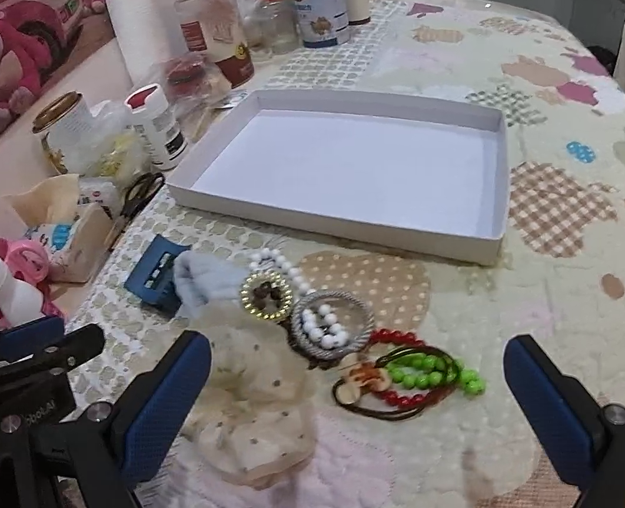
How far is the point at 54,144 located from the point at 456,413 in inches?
20.16

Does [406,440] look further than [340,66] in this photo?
No

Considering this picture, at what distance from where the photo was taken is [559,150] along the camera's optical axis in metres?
0.340

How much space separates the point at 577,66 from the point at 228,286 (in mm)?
695

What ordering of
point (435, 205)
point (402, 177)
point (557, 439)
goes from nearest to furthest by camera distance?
point (557, 439) → point (435, 205) → point (402, 177)

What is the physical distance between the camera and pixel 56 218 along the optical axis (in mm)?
349

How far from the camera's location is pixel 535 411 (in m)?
0.082

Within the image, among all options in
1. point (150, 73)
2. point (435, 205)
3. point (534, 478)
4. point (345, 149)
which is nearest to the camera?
point (534, 478)

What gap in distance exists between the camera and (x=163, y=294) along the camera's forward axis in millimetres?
290

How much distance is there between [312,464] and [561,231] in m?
0.288

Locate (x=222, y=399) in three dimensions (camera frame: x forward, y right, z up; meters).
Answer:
(0.223, -0.062, -0.097)

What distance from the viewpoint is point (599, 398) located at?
18.3 cm

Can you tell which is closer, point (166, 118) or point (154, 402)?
point (154, 402)

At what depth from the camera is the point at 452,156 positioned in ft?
1.174

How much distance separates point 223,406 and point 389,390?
0.112 m

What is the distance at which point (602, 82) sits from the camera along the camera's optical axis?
0.425m

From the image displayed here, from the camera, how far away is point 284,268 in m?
0.305

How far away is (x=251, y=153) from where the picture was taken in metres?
0.424

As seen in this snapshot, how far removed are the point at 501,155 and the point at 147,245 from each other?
0.390 meters

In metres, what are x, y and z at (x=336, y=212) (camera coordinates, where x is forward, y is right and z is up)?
(0.338, 0.023, 0.039)

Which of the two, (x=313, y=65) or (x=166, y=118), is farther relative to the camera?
(x=313, y=65)

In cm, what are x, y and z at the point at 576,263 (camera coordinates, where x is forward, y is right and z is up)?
(25.3, 22.8, -1.2)

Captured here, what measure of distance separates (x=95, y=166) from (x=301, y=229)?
0.989 feet
